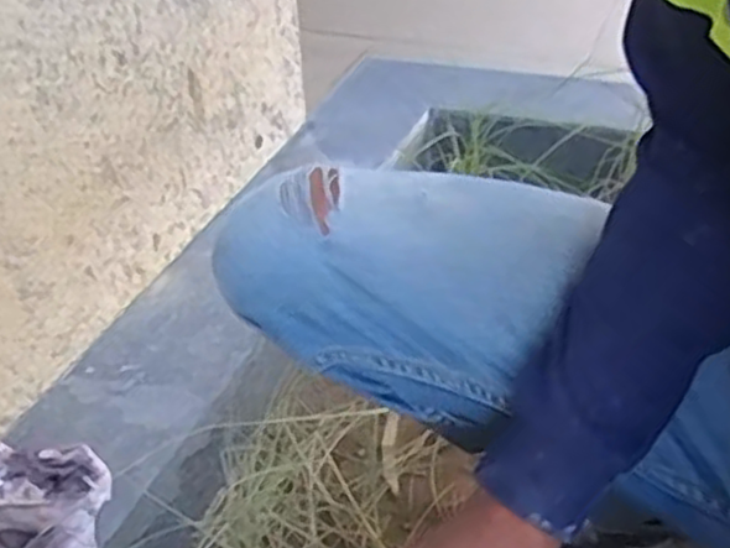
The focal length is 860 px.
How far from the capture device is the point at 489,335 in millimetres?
504

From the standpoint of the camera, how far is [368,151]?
111.4 centimetres

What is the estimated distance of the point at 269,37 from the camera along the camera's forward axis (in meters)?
1.02

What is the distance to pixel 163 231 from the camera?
0.89m

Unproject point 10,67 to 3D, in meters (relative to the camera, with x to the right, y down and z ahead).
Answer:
(-0.274, -0.160, 0.645)

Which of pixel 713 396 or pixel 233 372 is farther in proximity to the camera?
pixel 233 372

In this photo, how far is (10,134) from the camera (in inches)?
25.89

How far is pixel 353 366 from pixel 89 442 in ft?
0.95

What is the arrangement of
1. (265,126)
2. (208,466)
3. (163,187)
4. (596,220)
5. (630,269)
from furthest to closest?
(265,126) → (163,187) → (208,466) → (596,220) → (630,269)

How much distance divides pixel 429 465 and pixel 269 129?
487 mm

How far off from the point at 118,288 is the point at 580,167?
0.56 metres

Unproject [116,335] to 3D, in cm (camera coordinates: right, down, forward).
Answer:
(-24.2, 6.0, 82.1)

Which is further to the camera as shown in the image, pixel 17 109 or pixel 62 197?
pixel 62 197

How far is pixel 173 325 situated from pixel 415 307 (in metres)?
0.38

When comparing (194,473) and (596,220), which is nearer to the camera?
(596,220)

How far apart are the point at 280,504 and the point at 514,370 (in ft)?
0.96

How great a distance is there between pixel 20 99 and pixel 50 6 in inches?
3.15

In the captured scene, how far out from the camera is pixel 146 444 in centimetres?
69.7

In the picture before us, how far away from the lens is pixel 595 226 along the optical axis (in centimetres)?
51.1

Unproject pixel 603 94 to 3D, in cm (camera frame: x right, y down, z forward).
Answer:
(30.9, -23.5, 114.5)

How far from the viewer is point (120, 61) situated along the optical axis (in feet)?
2.52

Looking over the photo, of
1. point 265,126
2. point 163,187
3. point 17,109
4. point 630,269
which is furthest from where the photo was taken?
point 265,126

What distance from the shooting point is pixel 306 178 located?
0.55 metres
